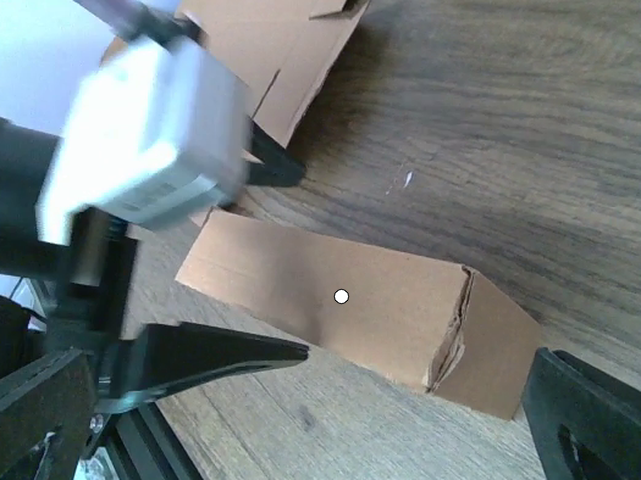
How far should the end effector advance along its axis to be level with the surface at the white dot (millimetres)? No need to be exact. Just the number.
105
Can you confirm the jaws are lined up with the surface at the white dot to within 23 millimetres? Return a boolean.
false
